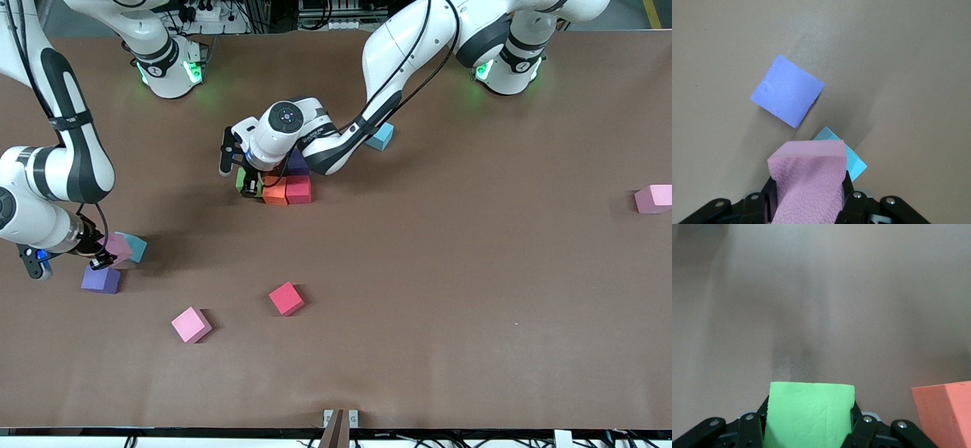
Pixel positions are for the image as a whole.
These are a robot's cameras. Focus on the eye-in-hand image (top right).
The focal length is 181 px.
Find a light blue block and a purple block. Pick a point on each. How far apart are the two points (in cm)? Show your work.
Light blue block: pixel (853, 163), depth ≈ 21.2 cm
Purple block: pixel (788, 91), depth ≈ 19.5 cm
Difference across the image ≈ 11.1 cm
Depth difference = 21.2 - 19.5 = 1.7 cm
Distance = sqrt(difference across the image^2 + depth difference^2) = sqrt(11.1^2 + 1.7^2) = 11.2 cm
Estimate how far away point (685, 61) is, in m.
0.234
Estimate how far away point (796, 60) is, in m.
0.248
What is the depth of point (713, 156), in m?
0.250
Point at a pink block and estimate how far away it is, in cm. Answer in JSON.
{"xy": [810, 180], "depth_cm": 13.5}
